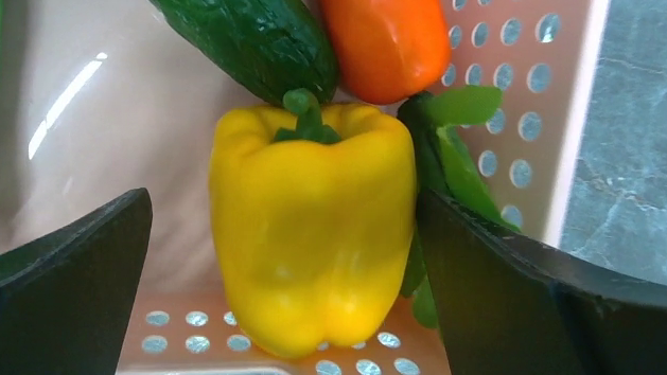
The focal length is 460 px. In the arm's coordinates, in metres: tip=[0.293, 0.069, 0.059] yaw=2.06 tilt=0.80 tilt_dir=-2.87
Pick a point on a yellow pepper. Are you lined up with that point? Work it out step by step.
Yellow pepper: pixel (311, 165)
Going straight down, the gripper lands at: (283, 200)
Error right in the image ≈ 0.004 m
Error up in the image ≈ 0.015 m
Image right, in the arm's axes = (cos(yaw), sin(yaw)) = (cos(2.06), sin(2.06)) = (-0.470, 0.883)
Image up, in the arm's axes = (-sin(yaw), cos(yaw)) = (-0.883, -0.470)
Move = error right · image right + error up · image up = 0.004 · (-0.470, 0.883) + 0.015 · (-0.883, -0.470) = (-0.015, -0.004) m
New position = tip + move = (0.293, 0.069) + (-0.015, -0.004) = (0.278, 0.065) m
Distance to move = √((-0.015)² + (-0.004)²) = 0.016 m
Lined up (within 0.02 m)? 0.016 < 0.02, so yes
